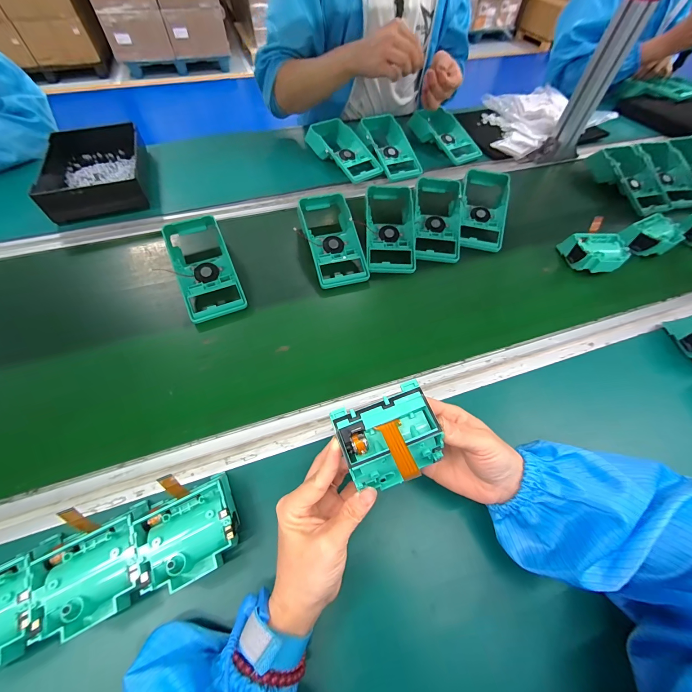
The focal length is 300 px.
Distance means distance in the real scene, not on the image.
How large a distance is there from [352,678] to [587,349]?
1.494ft

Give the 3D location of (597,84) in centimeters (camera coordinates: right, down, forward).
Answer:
(49.6, -51.5, 60.1)

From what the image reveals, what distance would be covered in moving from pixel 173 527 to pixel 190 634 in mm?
77

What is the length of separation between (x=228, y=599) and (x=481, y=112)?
1137 millimetres

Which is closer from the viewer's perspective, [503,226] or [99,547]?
[99,547]

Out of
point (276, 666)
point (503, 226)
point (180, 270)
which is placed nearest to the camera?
point (276, 666)

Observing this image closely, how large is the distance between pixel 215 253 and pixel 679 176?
97.1cm

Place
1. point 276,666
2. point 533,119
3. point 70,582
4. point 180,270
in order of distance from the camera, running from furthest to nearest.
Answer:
point 533,119
point 180,270
point 70,582
point 276,666

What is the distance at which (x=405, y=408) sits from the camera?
0.750ft

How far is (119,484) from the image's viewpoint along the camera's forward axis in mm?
310

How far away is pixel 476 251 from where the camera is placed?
1.738ft

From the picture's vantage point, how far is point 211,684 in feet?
0.66

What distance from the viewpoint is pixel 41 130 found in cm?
65.8

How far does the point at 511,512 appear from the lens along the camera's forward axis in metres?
0.26

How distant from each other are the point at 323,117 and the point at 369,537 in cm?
97.8

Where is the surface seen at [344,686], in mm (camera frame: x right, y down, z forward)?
(-1, 276, 247)

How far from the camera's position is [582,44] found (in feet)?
2.86

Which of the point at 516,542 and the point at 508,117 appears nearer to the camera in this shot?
the point at 516,542

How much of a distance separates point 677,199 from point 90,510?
1.09m

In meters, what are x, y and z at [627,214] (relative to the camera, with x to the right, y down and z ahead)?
(0.588, -0.274, 0.636)

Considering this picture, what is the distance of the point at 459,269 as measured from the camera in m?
0.53

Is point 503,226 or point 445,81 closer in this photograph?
point 503,226

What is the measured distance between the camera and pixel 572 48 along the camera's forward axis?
0.89 meters
